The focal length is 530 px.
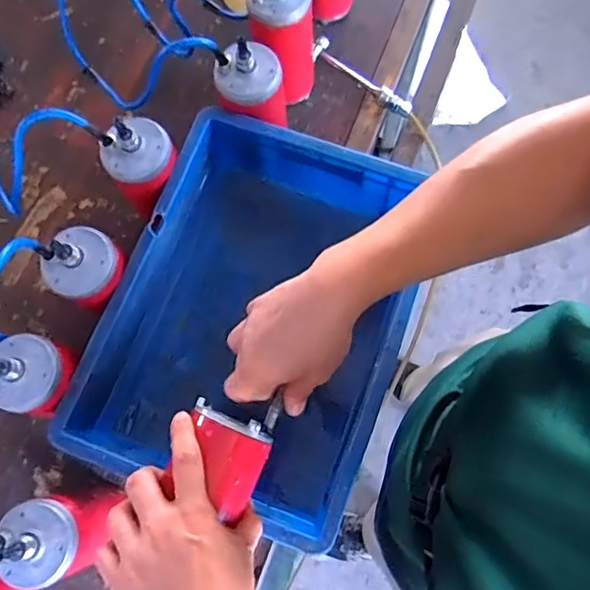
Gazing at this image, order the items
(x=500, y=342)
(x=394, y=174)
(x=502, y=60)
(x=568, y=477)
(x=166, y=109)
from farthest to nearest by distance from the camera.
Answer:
(x=502, y=60) → (x=166, y=109) → (x=394, y=174) → (x=500, y=342) → (x=568, y=477)

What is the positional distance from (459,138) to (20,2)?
113.6 centimetres

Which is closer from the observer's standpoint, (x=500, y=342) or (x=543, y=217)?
(x=543, y=217)

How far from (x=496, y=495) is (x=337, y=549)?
1059mm

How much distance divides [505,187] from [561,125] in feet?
0.185

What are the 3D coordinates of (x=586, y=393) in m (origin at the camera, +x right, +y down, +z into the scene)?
(0.165, 0.056, 0.302)

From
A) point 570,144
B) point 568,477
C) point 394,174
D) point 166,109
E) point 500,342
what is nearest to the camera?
point 568,477

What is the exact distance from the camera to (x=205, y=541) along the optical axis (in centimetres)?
39.1

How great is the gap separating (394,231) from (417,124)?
1.348 feet

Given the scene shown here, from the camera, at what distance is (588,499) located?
0.263 meters

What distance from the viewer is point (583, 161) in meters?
0.359

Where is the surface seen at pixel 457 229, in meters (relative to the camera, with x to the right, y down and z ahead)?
(0.117, -0.047, 0.385)

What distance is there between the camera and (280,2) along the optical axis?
0.609 m

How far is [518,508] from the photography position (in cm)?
31.8

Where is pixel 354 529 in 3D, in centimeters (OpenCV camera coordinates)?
(14.2, 56.1, 127.5)

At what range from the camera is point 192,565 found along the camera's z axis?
38.2cm

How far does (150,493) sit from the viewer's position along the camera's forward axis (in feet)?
1.382

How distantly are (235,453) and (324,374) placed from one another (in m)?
0.103

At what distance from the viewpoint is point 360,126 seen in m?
0.771

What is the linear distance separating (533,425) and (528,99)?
5.196 feet

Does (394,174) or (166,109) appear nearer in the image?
(394,174)

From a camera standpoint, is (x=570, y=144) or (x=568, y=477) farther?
(x=570, y=144)

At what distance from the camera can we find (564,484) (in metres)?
0.283
